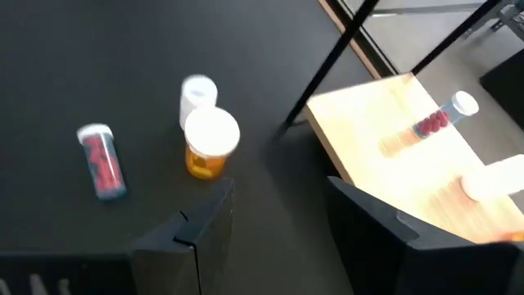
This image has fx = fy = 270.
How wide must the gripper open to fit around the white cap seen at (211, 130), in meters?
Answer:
0.044 m
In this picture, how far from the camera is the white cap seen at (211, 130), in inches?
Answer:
8.6 in
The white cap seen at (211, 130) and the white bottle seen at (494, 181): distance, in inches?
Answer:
11.4 in
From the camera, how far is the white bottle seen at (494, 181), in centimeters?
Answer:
27.2 cm
